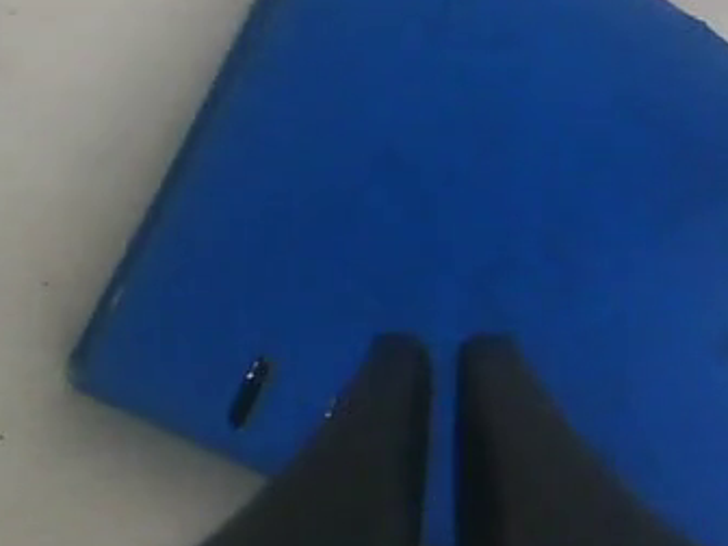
sensor-to-spot at (74, 92) distance: 9.7 in.
depth to the spot at (9, 427): 8.6 in.
distance from camera to the spot at (540, 499): 3.2 in.
larger camera distance the spot at (261, 425) or the spot at (573, 486): The spot at (261, 425).
